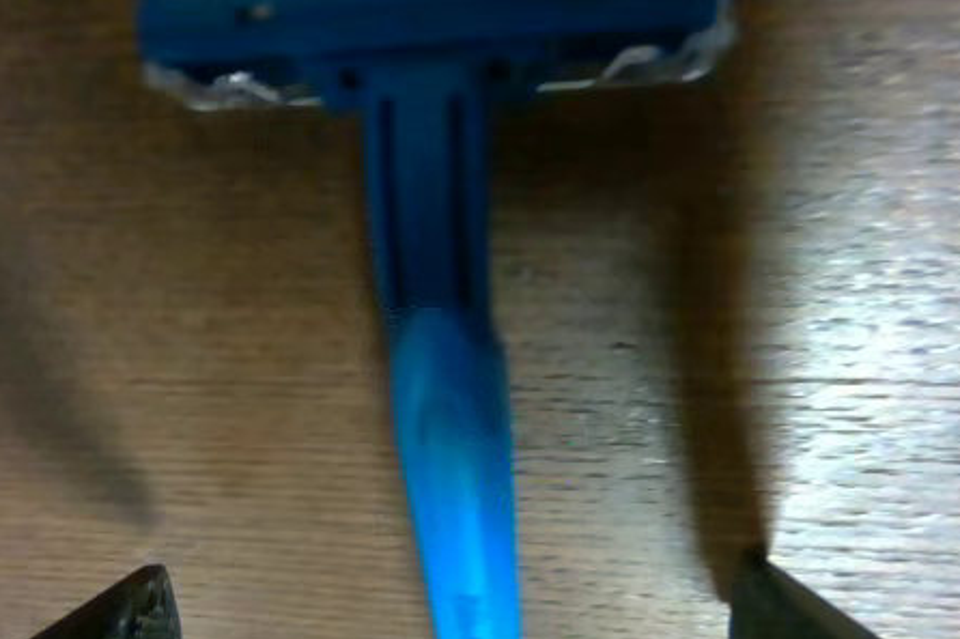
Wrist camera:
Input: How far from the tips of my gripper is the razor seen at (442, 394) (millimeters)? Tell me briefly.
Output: Straight-line range from the fingertips to the razor seen at (442, 394): 49 millimeters.
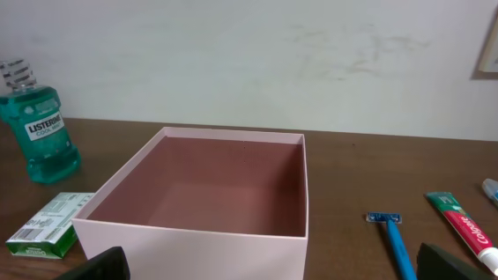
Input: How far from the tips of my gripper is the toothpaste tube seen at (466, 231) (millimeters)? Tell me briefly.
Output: Straight-line range from the fingertips to the toothpaste tube seen at (466, 231): 337 millimeters.
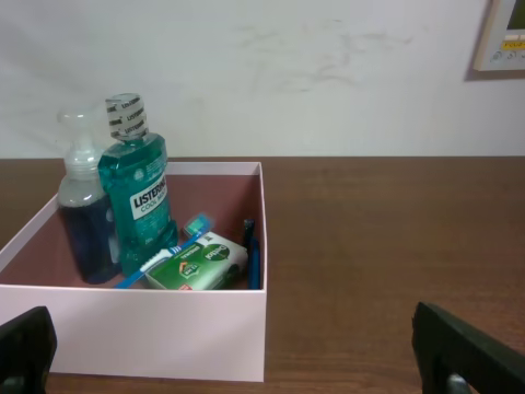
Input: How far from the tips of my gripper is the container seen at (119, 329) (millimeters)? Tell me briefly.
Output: Straight-line range from the fingertips to the container seen at (119, 329): 167 millimeters.
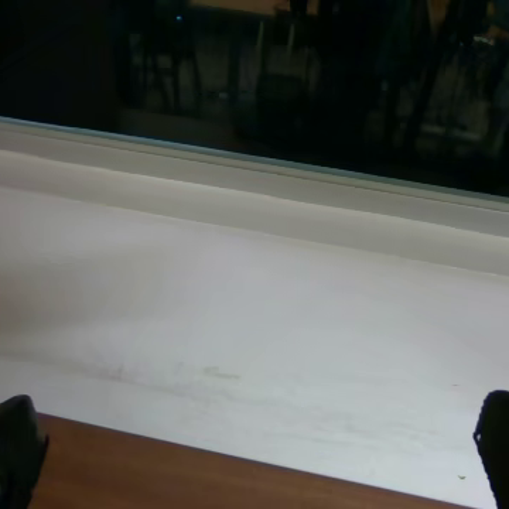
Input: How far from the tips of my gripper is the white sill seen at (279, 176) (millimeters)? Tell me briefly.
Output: Straight-line range from the fingertips to the white sill seen at (279, 176): 258 millimeters.
